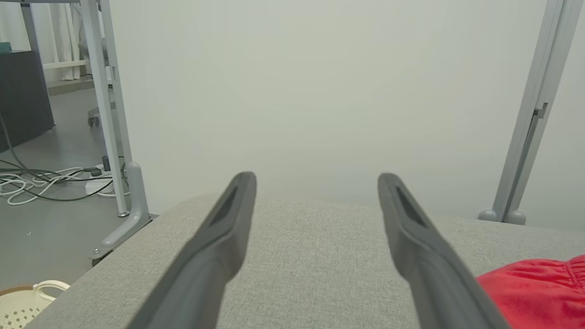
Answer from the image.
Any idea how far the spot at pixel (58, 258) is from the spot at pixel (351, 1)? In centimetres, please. 100.5 cm
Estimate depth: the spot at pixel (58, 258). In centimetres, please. The spot at pixel (58, 258) sits about 92.3 cm away.
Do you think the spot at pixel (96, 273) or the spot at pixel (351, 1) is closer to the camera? Pretty sure it's the spot at pixel (96, 273).
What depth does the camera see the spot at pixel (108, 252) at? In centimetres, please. It's about 91.0 cm away.
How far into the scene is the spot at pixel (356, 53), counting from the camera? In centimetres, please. It's roughly 66.9 cm from the lens.
